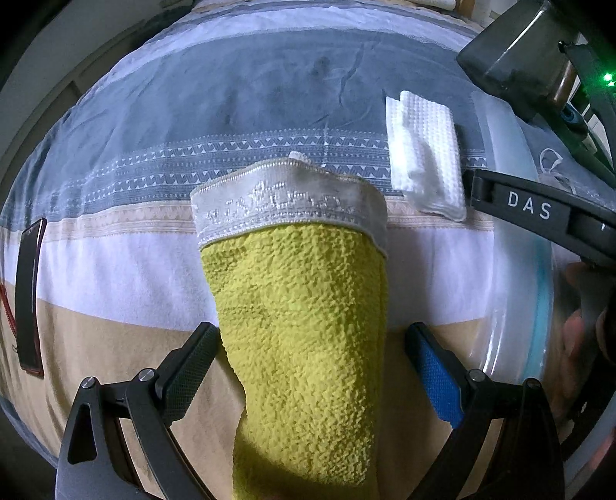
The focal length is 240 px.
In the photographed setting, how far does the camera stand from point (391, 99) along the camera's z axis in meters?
0.14

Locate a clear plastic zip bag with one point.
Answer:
[512, 246]

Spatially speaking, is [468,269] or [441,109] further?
[441,109]

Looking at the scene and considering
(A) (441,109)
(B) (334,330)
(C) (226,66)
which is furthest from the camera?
(C) (226,66)

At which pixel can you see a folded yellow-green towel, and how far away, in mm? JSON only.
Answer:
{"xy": [304, 338], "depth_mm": 69}

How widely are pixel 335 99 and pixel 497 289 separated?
0.18 m

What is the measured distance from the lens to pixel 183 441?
0.09 m

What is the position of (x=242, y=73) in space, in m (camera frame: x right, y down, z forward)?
(-0.067, -0.180, 0.168)

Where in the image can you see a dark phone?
[28, 296]

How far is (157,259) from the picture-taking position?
0.357 feet

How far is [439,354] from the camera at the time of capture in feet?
0.26

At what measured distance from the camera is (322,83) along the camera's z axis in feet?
0.53

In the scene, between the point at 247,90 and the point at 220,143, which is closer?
the point at 220,143

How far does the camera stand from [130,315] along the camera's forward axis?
0.10m

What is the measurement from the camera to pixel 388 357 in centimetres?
10.3

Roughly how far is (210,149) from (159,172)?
0.04 metres

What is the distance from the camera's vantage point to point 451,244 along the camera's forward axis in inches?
4.54

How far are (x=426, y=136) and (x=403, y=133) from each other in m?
0.02

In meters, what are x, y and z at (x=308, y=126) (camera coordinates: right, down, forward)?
(-0.002, -0.092, 0.144)

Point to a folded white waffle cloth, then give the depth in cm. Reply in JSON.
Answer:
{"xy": [423, 153], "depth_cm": 11.9}

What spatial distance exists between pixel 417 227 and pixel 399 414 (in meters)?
0.10
